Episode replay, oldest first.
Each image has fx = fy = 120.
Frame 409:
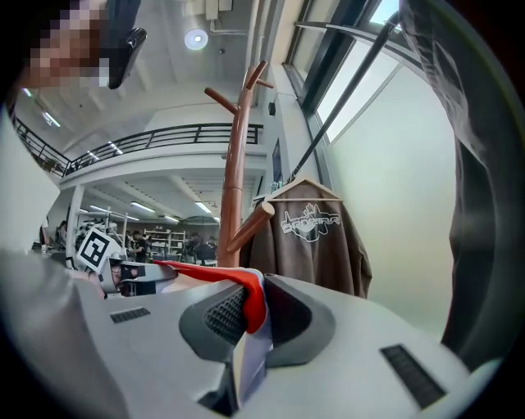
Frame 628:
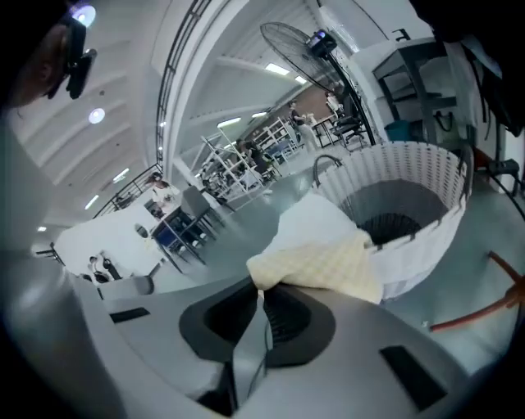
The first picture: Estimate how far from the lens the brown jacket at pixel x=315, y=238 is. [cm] approximately 48.1 cm
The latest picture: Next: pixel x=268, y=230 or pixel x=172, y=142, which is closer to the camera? pixel x=268, y=230
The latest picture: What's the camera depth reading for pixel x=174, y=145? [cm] approximately 298.3 cm
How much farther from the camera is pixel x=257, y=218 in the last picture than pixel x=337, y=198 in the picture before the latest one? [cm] 95.3 cm
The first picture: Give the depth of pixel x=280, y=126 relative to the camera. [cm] approximately 113.3 cm
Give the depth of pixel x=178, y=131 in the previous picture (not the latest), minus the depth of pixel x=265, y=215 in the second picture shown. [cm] 83.6 cm
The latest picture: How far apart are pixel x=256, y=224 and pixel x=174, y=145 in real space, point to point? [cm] approximately 371.4 cm
